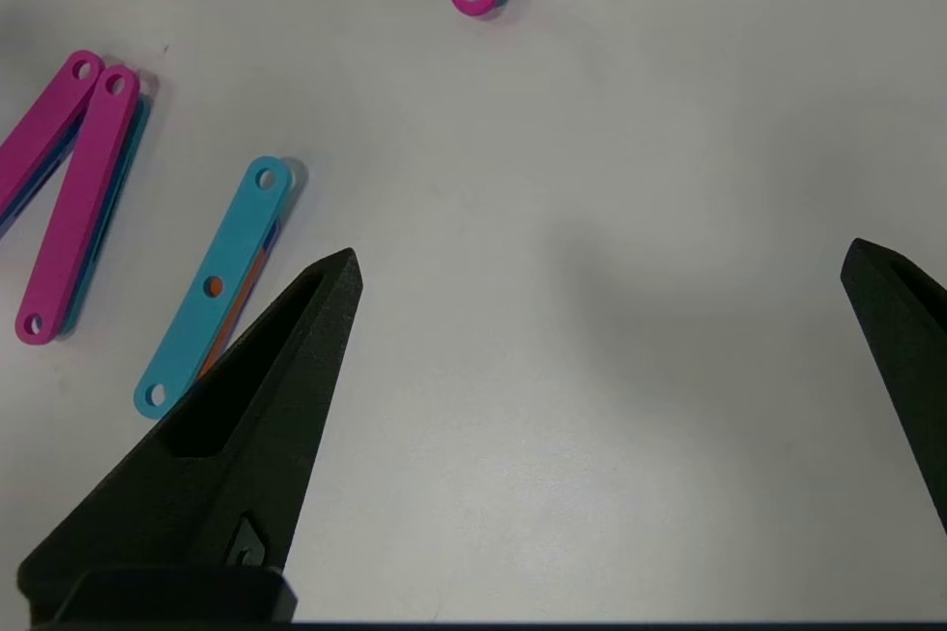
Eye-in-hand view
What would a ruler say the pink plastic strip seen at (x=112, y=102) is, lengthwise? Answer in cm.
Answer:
12.8
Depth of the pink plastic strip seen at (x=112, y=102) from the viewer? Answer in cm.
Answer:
27.8
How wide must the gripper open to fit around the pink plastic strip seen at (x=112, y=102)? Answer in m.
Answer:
0.022
